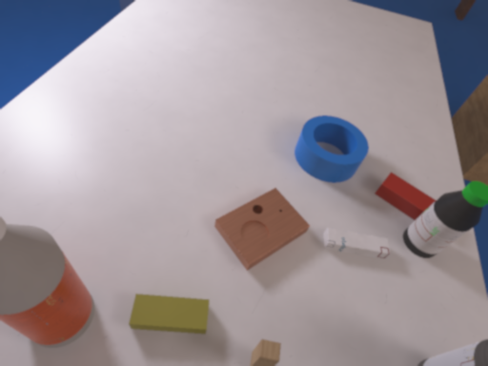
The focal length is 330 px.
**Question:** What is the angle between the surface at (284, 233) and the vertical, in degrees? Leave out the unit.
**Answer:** 90

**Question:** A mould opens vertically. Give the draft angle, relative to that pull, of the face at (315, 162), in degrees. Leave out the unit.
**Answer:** 0

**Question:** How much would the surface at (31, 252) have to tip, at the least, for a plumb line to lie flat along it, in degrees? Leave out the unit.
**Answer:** 28

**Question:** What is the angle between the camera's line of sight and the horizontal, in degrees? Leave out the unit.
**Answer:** 51

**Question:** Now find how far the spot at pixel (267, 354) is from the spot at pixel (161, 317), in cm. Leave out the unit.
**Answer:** 12.5

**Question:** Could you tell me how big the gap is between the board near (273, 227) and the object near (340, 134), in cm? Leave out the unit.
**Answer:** 8.1

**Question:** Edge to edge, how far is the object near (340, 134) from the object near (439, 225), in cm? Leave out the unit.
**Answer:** 11.9

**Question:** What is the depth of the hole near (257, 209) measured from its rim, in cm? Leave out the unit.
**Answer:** 1.4

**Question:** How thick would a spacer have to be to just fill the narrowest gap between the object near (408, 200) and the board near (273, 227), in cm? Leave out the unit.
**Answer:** 15.3

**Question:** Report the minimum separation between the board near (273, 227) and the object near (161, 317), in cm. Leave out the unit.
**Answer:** 6.7

